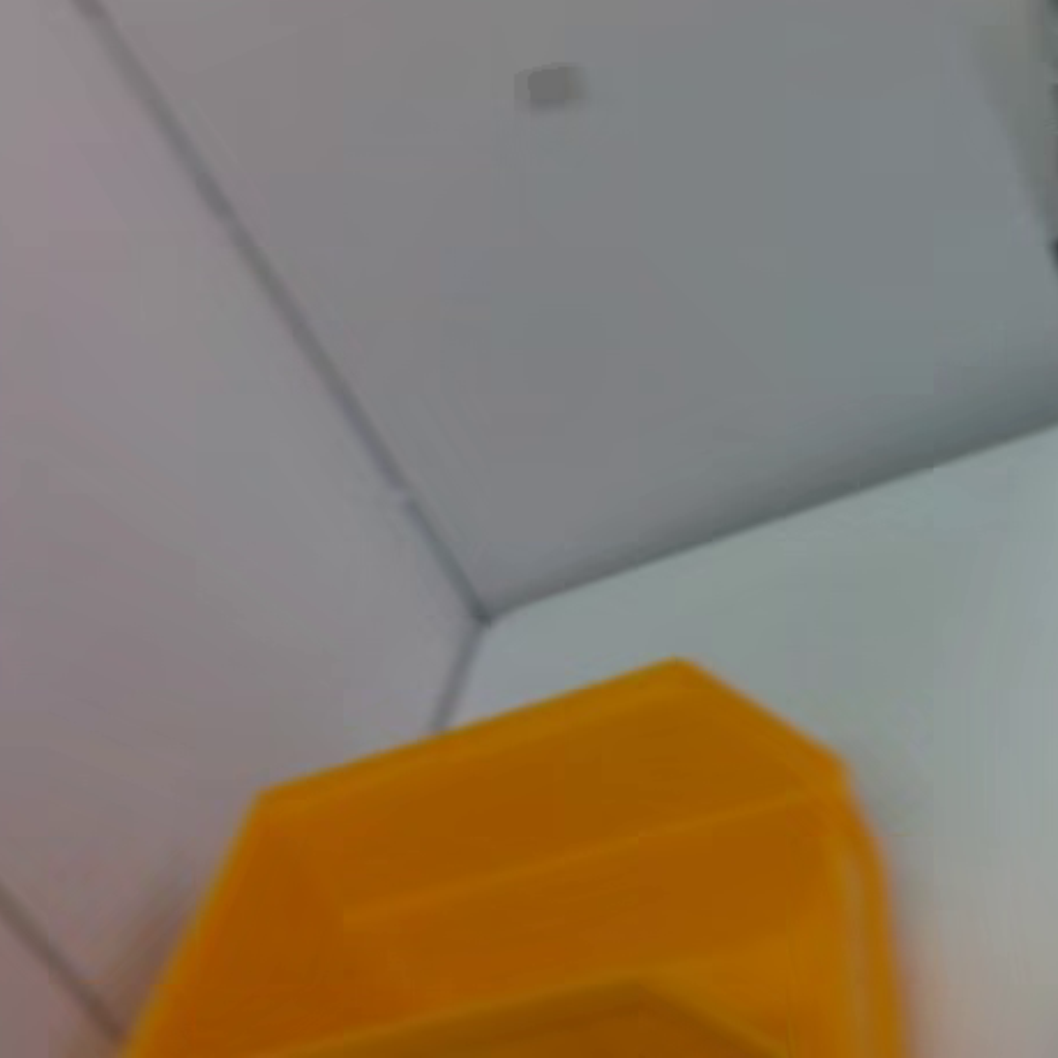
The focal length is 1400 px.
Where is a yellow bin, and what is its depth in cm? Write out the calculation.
Location: (625, 867)
Endpoints: (229, 859), (877, 859)
Size in the image = 877 - 229 = 648 px
Real size ~ 22.8 cm
Distance = focal length * real size / size in the image = 1400 * 22.8 / 648 = 49.3 cm
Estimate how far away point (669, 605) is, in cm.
77.4
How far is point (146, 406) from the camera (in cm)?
63.8
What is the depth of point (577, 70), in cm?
72.8
